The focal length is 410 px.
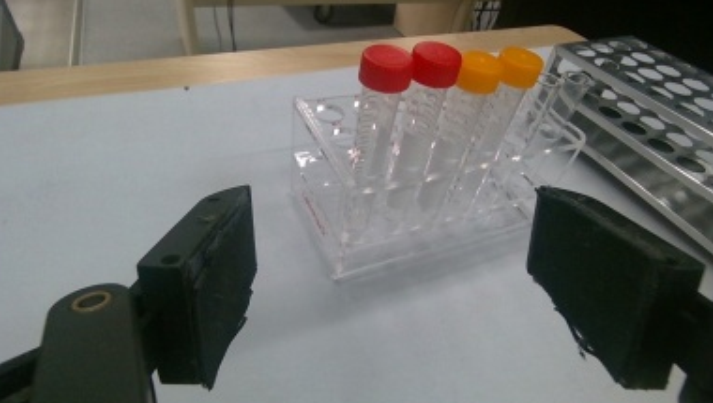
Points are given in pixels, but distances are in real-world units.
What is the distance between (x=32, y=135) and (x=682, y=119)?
451 millimetres

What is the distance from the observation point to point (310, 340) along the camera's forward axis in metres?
0.20

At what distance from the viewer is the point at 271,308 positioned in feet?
0.71

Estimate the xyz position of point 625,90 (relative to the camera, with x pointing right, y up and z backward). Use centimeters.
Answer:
(19.9, 8.2, -30.3)

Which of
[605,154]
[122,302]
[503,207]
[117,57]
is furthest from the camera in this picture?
[117,57]

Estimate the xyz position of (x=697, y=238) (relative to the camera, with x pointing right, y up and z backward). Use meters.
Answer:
(0.235, -0.026, -0.282)

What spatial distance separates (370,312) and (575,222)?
151 mm

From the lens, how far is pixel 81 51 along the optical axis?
1.78 m

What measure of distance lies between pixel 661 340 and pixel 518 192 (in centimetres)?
20.5

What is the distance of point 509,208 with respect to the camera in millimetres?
282

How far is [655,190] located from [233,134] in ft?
1.06

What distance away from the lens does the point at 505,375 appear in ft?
0.67

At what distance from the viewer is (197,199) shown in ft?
0.87

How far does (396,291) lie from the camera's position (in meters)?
0.23

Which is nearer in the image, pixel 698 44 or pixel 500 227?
pixel 500 227

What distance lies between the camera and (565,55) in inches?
13.39

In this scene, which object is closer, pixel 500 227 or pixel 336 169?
pixel 336 169

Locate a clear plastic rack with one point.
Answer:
(423,201)
